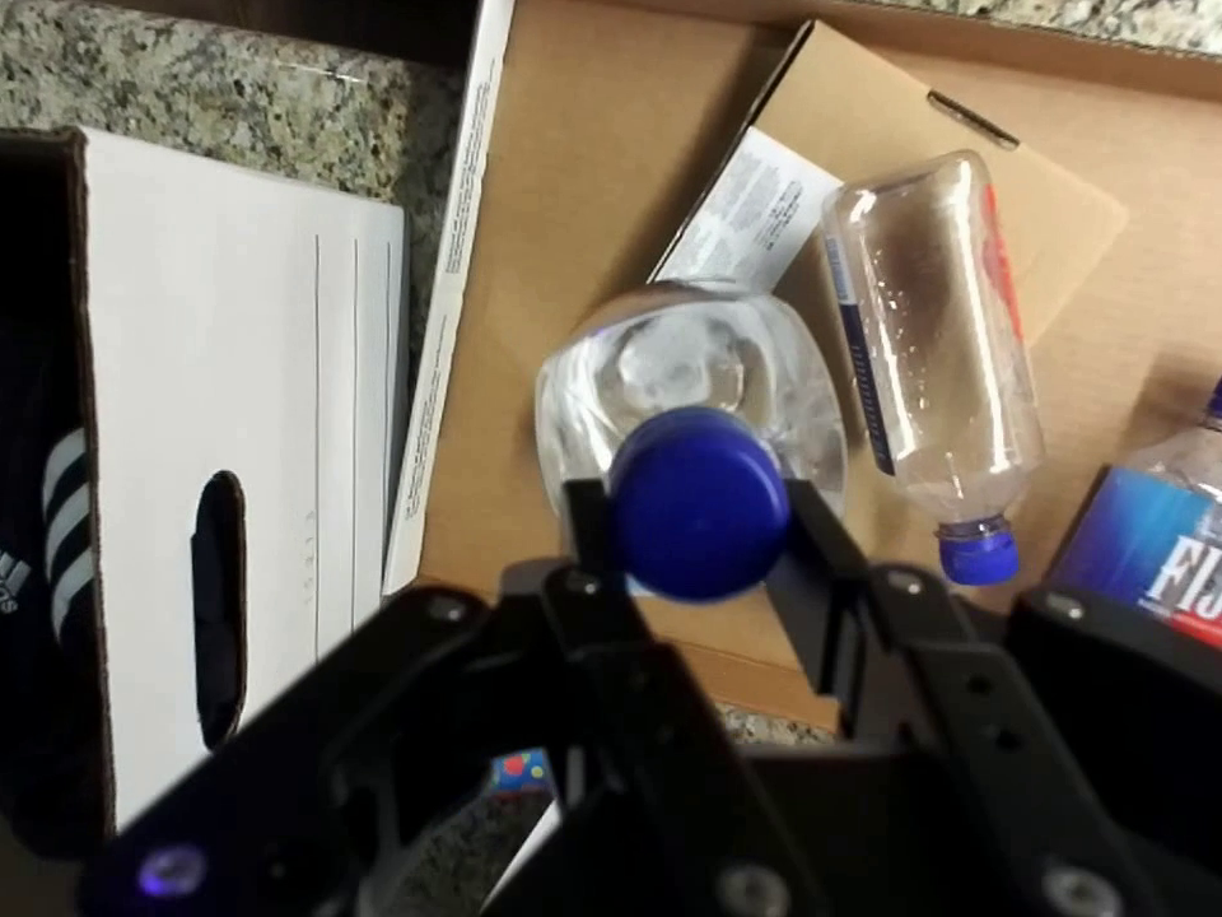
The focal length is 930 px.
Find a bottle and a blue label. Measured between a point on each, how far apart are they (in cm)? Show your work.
Bottle: pixel (909, 220), depth ≈ 37.3 cm
Blue label: pixel (1141, 555), depth ≈ 40.7 cm
Offset in the image plane ≈ 17.9 cm
Depth offset = 40.7 − 37.3 = 3.4 cm
Straight-line distance = √(offset in the image plane² + depth offset²) = √(17.9² + 3.4²) = 18.2 cm
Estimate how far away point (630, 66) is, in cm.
45.1
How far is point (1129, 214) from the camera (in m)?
0.403
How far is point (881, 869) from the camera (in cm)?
8.2
